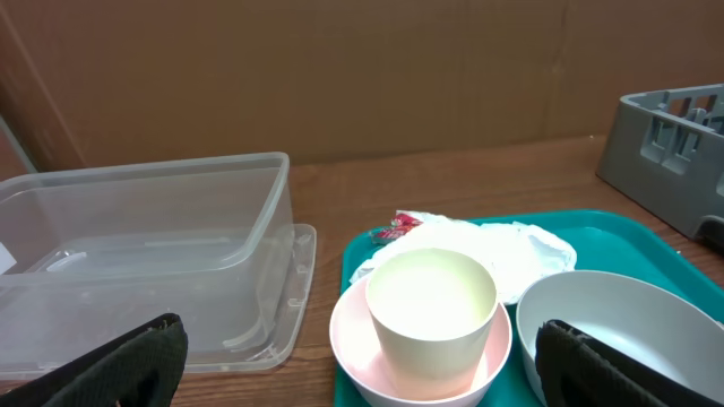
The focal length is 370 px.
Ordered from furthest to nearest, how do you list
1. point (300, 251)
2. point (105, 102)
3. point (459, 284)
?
point (105, 102) > point (300, 251) > point (459, 284)

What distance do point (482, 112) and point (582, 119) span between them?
0.559ft

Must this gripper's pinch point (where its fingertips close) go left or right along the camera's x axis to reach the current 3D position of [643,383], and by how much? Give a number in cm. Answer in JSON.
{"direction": "right", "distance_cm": 4.9}

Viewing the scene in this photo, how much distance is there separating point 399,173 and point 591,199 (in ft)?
0.825

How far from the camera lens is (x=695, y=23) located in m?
0.534

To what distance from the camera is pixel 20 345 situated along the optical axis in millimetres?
290

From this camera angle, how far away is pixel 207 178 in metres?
0.393

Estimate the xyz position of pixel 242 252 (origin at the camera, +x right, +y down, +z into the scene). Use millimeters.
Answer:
(-80, 31, 243)

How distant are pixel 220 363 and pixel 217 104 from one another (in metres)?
0.413

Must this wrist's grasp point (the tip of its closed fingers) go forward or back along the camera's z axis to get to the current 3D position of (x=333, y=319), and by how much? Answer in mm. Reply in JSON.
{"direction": "forward", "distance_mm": 148}

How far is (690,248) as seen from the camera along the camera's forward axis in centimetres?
35.6

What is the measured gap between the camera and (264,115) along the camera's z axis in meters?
0.579

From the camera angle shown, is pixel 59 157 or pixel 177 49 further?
pixel 59 157

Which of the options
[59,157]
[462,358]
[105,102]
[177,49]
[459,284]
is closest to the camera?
[462,358]

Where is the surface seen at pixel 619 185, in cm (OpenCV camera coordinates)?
(32.1, -2.4, 45.7)

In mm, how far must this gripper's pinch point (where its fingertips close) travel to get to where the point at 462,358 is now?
123

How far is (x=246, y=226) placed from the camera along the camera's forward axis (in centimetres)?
43.2

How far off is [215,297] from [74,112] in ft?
1.669

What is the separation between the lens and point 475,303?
8.63 inches

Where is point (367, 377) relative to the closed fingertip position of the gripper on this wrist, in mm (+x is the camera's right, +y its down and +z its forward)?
(3, 76, 138)

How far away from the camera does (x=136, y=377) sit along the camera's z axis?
0.075 m

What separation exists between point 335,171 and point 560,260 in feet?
1.170

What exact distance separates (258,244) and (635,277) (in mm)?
324

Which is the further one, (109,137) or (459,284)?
(109,137)

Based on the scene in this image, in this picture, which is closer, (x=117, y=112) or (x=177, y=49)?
(x=177, y=49)

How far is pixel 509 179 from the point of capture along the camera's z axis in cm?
50.6

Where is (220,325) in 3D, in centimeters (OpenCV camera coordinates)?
(-11.2, 9.3, 28.5)
